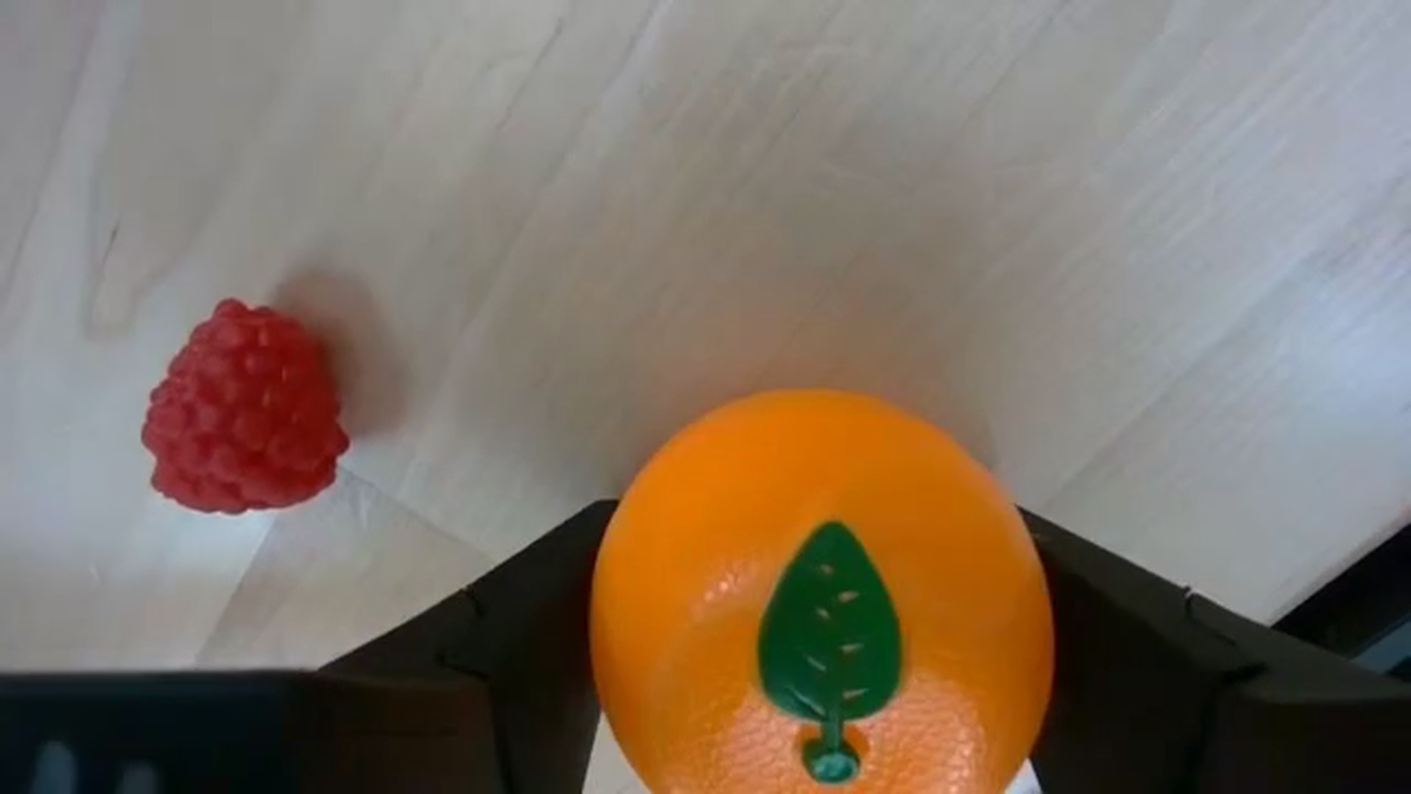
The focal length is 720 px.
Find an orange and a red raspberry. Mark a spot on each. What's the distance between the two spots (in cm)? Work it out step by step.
Orange: at (821, 596), depth ~ 7.0 cm
Red raspberry: at (243, 413), depth ~ 8.7 cm
Gap across the image ~ 7.0 cm
Depth gap = 8.7 - 7.0 = 1.7 cm
Straight-line distance = sqrt(gap across the image**2 + depth gap**2) = sqrt(7.0**2 + 1.7**2) = 7.2 cm
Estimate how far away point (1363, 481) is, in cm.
9.4
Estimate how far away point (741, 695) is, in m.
0.07
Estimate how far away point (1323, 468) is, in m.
0.09
